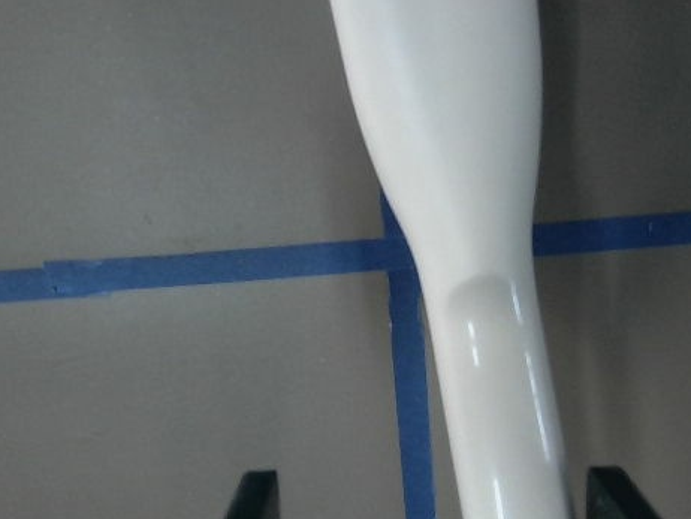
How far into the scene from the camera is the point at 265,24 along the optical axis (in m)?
0.177

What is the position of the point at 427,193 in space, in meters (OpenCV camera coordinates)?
(0.016, -0.013, 0.133)

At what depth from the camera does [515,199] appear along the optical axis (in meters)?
0.136

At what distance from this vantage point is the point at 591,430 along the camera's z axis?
215 millimetres

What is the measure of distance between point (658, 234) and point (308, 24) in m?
0.113

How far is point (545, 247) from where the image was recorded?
0.640ft

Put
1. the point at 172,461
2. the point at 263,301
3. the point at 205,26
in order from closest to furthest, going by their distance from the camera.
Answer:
the point at 205,26 → the point at 263,301 → the point at 172,461

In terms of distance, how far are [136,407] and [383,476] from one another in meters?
0.080

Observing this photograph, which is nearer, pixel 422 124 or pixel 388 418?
pixel 422 124

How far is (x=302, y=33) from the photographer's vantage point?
0.581 feet

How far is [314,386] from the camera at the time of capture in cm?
21.3

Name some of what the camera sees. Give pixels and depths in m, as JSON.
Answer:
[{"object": "brush", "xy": [489, 385], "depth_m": 0.141}]

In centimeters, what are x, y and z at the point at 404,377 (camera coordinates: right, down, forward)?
(1.8, 3.6, 21.0)

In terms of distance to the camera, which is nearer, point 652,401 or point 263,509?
point 263,509

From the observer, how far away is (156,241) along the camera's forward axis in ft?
0.652

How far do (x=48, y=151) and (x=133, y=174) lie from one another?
23 mm

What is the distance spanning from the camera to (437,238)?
0.135 metres

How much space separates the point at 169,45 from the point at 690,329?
0.553ft
